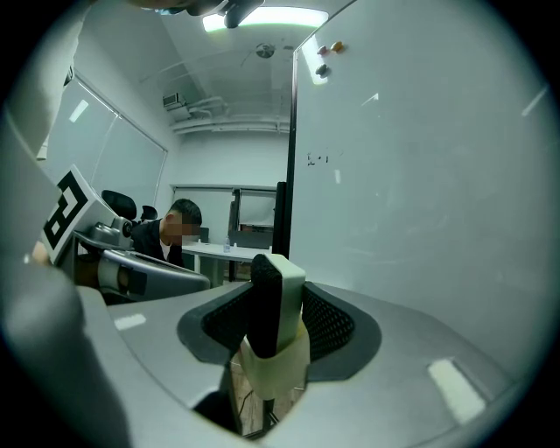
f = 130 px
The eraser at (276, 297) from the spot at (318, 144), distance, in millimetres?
210mm
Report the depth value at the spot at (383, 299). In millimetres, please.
93mm
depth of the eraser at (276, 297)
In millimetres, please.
84mm
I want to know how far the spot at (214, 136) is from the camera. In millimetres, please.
2190mm
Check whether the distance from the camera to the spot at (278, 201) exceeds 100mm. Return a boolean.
True
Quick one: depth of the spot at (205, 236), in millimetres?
1983mm
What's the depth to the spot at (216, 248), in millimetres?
1626mm
